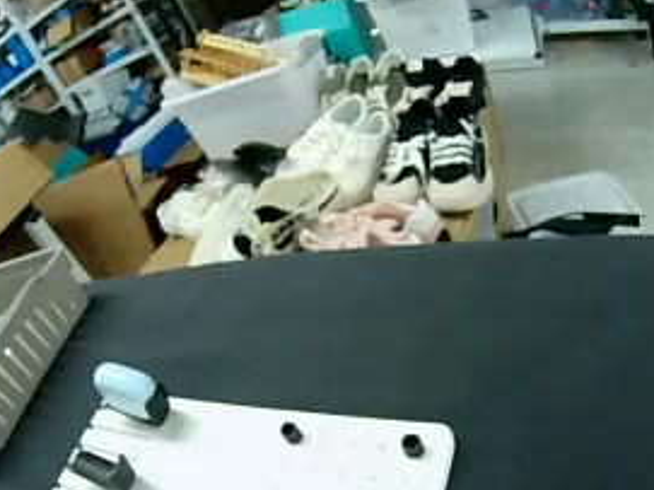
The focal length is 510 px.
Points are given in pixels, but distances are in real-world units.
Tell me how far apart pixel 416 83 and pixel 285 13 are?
515 mm

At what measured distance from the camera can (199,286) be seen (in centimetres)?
50.3

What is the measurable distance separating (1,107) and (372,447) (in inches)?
209.17

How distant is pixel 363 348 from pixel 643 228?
1.42m

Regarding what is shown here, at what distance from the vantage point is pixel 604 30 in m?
2.66

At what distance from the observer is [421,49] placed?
1.33m

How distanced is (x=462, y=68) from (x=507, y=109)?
123.6 centimetres

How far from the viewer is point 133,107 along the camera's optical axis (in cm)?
346.9

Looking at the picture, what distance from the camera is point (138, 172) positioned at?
6.278ft

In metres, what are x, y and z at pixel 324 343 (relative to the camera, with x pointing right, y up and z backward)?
(-0.002, -0.074, -0.376)

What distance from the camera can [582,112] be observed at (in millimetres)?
2041

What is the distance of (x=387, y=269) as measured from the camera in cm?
41.9

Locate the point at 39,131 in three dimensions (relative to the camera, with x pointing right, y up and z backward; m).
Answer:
(-2.351, 1.057, -3.731)

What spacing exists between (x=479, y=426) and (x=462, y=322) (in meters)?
0.09

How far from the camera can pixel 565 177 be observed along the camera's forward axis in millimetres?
1712

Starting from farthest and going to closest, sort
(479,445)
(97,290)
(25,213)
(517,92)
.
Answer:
(517,92)
(25,213)
(97,290)
(479,445)

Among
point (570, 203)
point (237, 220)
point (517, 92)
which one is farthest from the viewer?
point (517, 92)

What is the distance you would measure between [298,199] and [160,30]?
305.4 cm

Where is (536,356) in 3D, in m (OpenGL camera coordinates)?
(0.136, -0.066, -0.302)

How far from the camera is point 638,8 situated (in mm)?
2315

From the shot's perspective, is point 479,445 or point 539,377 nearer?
point 479,445

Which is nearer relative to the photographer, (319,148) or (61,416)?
(61,416)

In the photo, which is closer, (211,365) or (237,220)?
(211,365)
